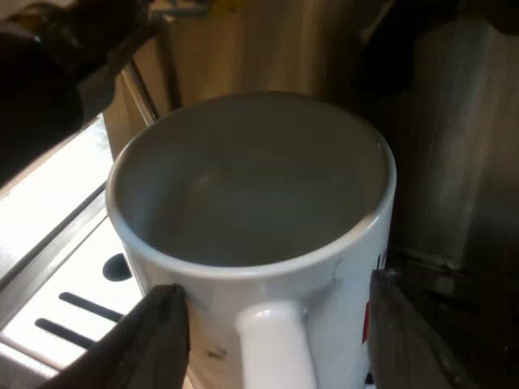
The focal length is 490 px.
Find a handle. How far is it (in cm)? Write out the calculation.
Pixel: (276, 356)
Endpoints: (242, 352), (307, 343)
Size in pixels = √((307 - 242)² + (352 - 343)²) = 66 px
True size ≈ 1.5 cm
Distance from the camera = focal length × true size / size in pixels = 490 × 1.5 / 66 = 11.1 cm
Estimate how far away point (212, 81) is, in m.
0.220
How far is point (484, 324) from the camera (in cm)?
21.1
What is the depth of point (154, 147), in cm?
16.0
